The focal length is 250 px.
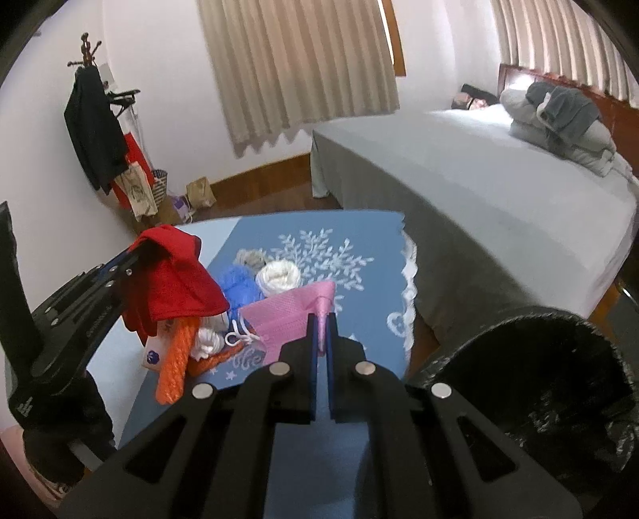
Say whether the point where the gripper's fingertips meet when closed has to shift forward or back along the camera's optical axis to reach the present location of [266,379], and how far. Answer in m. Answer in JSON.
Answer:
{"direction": "back", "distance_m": 0.056}

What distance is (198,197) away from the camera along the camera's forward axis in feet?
6.24

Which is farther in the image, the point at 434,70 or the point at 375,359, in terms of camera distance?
the point at 434,70

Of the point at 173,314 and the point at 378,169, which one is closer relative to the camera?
the point at 173,314

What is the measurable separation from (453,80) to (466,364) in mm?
2997

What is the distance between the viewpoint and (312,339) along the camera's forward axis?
10.1 centimetres

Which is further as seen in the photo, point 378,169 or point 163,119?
point 163,119

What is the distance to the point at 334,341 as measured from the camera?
0.327 feet

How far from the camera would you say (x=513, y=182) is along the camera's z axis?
0.53 m

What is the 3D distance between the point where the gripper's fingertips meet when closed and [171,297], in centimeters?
12.9

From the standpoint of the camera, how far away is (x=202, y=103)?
1536 mm

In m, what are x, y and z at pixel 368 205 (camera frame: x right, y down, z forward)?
(0.198, -0.240, 1.006)

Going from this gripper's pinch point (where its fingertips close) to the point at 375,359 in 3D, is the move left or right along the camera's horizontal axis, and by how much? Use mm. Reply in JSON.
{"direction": "right", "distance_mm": 54}

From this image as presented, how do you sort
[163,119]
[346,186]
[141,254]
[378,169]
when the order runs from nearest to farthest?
[141,254] → [378,169] → [346,186] → [163,119]

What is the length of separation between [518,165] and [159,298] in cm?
104.6

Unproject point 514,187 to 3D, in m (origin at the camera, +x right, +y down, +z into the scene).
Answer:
(0.545, -0.211, 0.505)

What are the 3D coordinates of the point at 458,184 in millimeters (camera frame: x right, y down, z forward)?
(367, -209, 558)

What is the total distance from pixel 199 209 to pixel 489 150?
2.19 metres

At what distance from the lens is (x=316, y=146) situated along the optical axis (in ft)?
5.15

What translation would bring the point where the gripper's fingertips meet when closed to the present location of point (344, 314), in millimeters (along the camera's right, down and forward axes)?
(27, 24, 152)

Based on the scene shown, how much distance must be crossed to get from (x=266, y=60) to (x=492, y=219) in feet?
6.49

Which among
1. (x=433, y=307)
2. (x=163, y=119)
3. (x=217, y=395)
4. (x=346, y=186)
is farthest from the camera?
(x=163, y=119)

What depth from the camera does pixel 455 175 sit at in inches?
23.63

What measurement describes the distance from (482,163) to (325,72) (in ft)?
5.34

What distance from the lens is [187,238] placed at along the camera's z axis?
17.7 centimetres

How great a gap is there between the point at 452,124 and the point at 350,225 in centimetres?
127.5

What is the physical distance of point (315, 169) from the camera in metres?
1.62
